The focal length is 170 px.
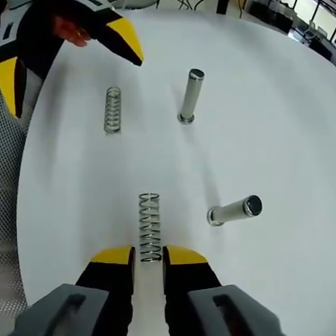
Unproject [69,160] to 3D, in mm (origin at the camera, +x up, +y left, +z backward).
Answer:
(7, 92, -141)

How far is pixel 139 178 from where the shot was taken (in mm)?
141

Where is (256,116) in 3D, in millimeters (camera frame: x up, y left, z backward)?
(62, -109, -182)

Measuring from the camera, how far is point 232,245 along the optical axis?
12.7cm

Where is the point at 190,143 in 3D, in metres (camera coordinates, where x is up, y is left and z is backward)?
(0.023, -0.021, -0.158)

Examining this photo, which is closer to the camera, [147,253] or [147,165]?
[147,253]

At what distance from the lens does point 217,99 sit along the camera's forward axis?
7.27 inches

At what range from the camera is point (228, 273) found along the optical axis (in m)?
0.117

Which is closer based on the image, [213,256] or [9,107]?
[9,107]

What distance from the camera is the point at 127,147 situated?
0.151m

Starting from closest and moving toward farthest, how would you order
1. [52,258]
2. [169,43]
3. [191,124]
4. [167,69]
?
1. [52,258]
2. [191,124]
3. [167,69]
4. [169,43]

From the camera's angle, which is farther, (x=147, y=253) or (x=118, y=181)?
(x=118, y=181)

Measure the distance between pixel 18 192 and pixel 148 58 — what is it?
0.237m

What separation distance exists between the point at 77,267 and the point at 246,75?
0.314 m

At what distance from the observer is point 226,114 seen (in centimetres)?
17.7

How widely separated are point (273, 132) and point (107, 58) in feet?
0.804

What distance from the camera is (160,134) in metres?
0.159

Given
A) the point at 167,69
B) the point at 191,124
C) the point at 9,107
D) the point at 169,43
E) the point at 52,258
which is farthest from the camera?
the point at 169,43

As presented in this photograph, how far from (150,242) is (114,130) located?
0.106 m

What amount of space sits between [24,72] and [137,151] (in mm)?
124

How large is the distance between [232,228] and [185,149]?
0.264 feet

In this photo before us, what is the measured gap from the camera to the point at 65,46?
226mm

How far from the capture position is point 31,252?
104 mm
